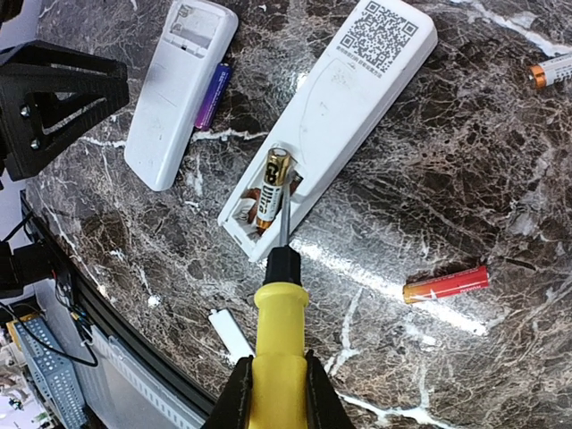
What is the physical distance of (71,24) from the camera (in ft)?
0.904

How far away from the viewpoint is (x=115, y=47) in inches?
9.03

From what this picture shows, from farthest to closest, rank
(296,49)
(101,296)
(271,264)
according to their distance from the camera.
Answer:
1. (101,296)
2. (296,49)
3. (271,264)

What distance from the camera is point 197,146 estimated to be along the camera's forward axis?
19.8cm

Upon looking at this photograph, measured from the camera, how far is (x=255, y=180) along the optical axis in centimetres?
15.5

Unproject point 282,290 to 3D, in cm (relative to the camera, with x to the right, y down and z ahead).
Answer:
(0.2, 2.5, 9.9)

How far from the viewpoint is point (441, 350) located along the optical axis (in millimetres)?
140

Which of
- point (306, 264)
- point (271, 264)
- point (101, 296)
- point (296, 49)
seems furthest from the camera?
point (101, 296)

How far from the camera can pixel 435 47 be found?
0.114 meters

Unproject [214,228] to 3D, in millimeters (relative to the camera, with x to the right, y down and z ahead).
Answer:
(-43, 9, 204)

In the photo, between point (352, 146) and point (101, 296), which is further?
point (101, 296)

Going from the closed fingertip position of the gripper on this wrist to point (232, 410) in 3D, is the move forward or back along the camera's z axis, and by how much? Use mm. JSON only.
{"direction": "back", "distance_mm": 34}

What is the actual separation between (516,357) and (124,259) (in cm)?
32.5

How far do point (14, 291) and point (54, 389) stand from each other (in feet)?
1.088

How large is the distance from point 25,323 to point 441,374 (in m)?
0.844

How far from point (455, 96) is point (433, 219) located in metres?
0.059

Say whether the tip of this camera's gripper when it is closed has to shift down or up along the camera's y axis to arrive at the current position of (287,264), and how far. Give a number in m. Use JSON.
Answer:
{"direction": "up", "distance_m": 0.034}

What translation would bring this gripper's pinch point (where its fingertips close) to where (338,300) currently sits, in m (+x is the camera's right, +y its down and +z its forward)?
(0.034, -0.003, 0.074)

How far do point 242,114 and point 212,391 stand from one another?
244 millimetres

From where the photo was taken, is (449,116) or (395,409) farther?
(395,409)

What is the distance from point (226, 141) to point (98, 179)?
0.587 ft

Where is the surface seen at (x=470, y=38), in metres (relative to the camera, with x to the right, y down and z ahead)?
(0.088, -0.080, 0.104)

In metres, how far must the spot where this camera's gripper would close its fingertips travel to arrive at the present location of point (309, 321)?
0.090

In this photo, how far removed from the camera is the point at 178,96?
17.4 centimetres

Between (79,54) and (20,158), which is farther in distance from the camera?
(79,54)

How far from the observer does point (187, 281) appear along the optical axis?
9.12 inches

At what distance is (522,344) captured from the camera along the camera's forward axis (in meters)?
0.115
